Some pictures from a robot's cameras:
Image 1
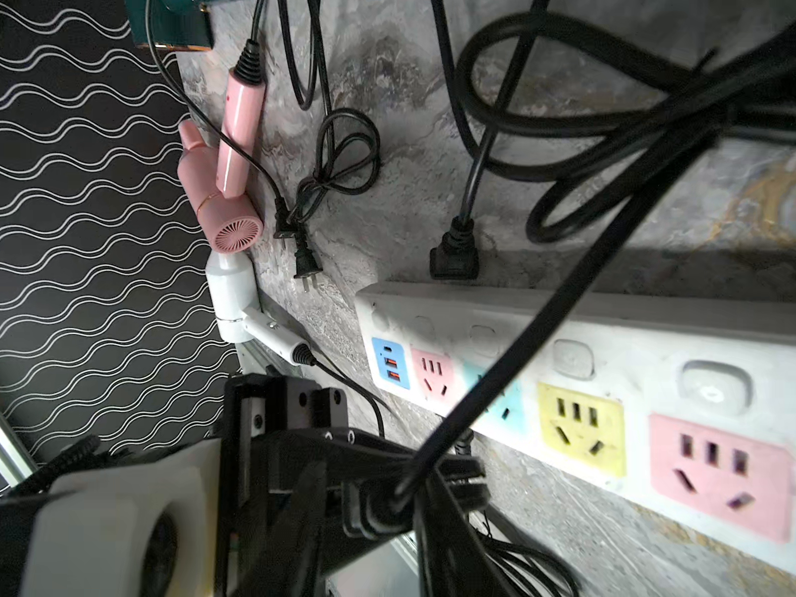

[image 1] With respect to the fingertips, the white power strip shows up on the right side of the frame.
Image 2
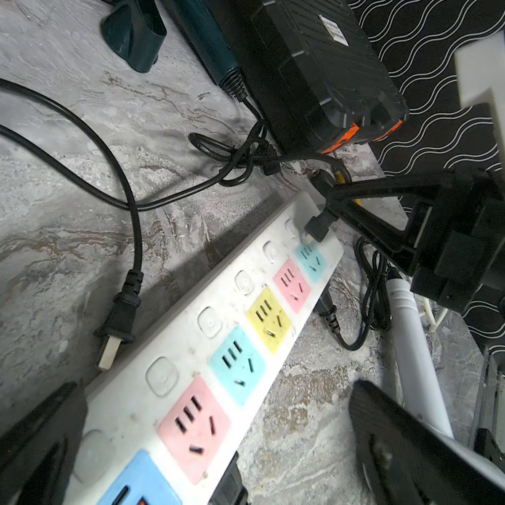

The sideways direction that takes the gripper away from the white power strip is right.
